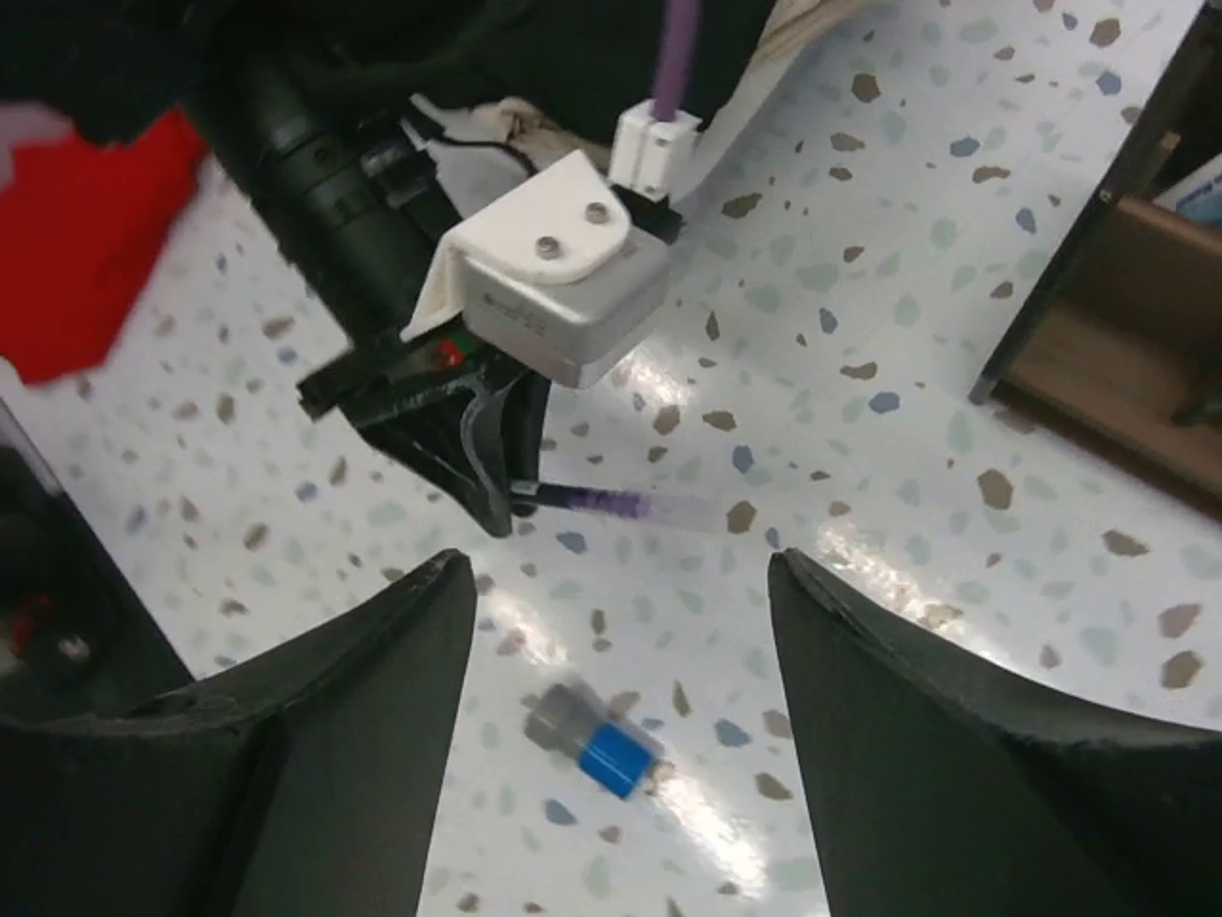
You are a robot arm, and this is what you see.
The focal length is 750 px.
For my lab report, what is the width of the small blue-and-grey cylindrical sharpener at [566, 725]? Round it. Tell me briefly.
Something like 3 cm.
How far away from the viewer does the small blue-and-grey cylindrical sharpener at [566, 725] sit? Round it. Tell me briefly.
Roughly 39 cm from the viewpoint.
